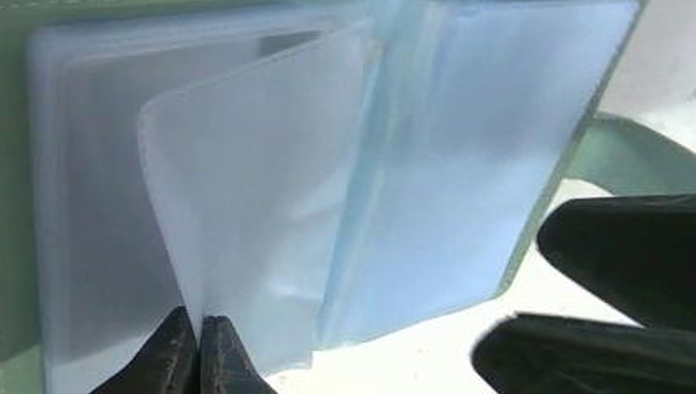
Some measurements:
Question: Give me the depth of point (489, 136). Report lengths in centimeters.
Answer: About 18.5cm

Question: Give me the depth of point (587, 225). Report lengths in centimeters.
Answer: About 16.3cm

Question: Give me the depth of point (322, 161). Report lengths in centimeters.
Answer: About 15.5cm

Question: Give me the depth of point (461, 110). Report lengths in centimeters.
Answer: About 17.4cm

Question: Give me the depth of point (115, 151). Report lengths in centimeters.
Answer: About 12.5cm

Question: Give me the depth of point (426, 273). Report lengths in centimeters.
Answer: About 20.6cm

